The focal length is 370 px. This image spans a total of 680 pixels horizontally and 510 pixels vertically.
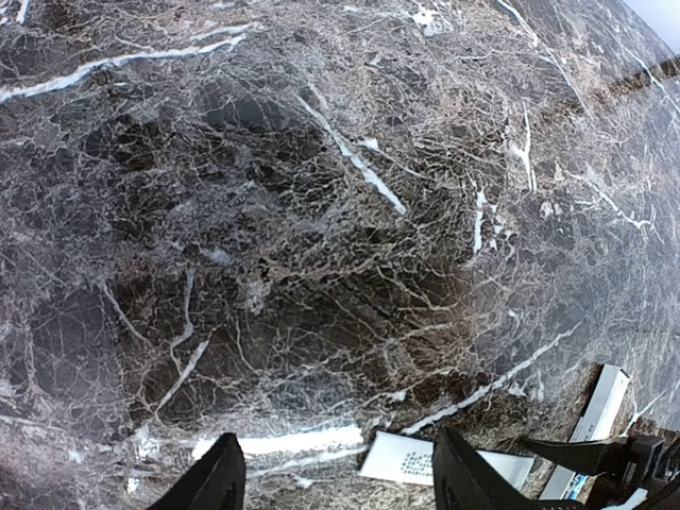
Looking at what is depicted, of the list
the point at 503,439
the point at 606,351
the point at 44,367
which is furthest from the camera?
the point at 606,351

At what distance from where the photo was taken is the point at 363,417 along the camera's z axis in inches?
7.27

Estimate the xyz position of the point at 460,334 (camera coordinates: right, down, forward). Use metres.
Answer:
(0.077, 0.046, 0.205)

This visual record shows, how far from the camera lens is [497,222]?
0.712 ft

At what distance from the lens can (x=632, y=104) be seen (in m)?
0.30

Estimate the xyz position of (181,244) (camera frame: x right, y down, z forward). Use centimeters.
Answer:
(-7.0, -0.5, 16.0)

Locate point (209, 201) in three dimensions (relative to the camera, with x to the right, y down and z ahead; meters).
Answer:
(-0.057, -0.026, 0.165)

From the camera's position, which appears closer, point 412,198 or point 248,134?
point 248,134

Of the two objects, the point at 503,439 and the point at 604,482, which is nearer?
the point at 604,482

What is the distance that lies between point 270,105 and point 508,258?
0.565ft

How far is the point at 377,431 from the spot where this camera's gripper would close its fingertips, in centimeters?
10.7

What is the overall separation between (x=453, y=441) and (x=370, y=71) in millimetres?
191

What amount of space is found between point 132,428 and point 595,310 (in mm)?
341

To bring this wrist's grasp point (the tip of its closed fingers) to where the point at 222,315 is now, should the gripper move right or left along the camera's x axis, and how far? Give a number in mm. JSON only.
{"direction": "left", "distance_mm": 53}

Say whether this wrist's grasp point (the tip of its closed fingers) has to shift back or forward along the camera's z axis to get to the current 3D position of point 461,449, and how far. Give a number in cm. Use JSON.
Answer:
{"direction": "back", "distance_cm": 1.7}

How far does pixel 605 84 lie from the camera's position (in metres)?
0.28

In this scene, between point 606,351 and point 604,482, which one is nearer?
point 604,482

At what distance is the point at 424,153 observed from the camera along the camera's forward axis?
0.662 feet

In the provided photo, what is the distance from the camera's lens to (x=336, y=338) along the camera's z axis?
0.18m

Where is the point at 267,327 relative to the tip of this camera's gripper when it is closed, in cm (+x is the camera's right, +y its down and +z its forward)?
(-3.3, -2.0, 7.9)

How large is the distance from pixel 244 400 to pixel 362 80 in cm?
18.3

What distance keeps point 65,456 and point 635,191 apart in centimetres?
51.4

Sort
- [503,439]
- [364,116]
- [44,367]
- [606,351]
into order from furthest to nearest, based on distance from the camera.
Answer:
[606,351], [503,439], [364,116], [44,367]

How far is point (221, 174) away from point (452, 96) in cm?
15.2

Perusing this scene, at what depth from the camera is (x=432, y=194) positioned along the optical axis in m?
0.20

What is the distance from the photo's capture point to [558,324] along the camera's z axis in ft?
0.77

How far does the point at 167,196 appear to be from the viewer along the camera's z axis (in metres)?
0.16
